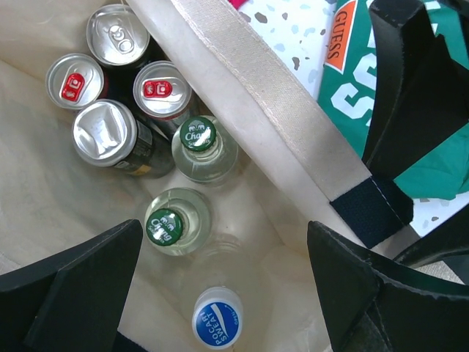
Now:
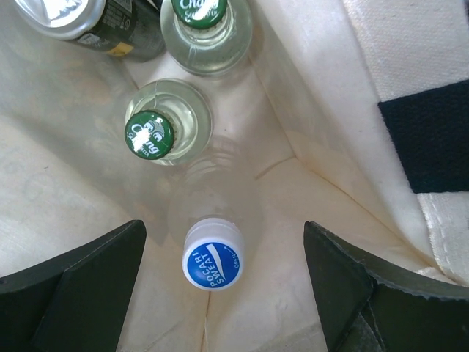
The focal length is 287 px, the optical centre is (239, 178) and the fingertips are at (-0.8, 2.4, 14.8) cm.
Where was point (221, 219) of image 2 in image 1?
[224, 287]
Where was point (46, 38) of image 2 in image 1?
[94, 166]
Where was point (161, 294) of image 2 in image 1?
out of view
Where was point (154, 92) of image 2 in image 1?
[168, 197]
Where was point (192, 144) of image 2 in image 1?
[197, 235]
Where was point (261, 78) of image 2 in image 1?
[250, 184]
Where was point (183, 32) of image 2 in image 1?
[188, 154]
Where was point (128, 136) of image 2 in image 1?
[148, 228]
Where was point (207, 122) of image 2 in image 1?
[208, 217]
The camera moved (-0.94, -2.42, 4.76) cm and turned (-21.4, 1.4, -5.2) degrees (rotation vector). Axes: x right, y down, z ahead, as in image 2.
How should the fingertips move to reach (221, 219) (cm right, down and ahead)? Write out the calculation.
Same point in image 1: (224, 287)
Lens distortion: small
With the camera's turn undone = (224, 287) rotated by (21.4, -1.4, 5.2) degrees = (214, 173)
Parallax in y = 173 − 219 = -46 px
Pixels from centre = 173 − 178 = -5 px
Depth = (focal length × move down − pixels from centre × move ahead) ÷ parallax = (287 × (-2.42) − (-5) × 4.76) ÷ (-46) = (-694.54 − (-23.8)) ÷ (-46) = -670.74 ÷ (-46) = 14.6 cm
Right of the camera = (x − centre x) × depth ÷ focal length = (221 − 239) × 14.6 ÷ 287 = -0.9 cm
Down from the camera = (y − centre y) × depth ÷ focal length = (219 − 178) × 14.6 ÷ 287 = 2.1 cm
From the fingertips = (right, down, depth) − fingertips = (-0.9, 2.1, 14.6) − (-0.8, 2.4, 14.8) = (-0.1, -0.3, -0.2) cm
Between the fingers? yes
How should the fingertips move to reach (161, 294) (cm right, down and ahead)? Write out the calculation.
Same point in image 1: out of view, so can't triangulate
Estimated depth ≈ 15.1 cm
Right of the camera = (x − centre x) × depth ÷ focal length = (161 − 239) × 15.1 ÷ 287 = -4.1 cm
Down from the camera = (y − centre y) × depth ÷ focal length = (294 − 178) × 15.1 ÷ 287 = 6.1 cm
From the fingertips = (right, down, depth) − fingertips = (-4.1, 6.1, 15.1) − (-0.8, 2.4, 14.8) = (-3.3, 3.7, 0.3) cm
Between the fingers? no
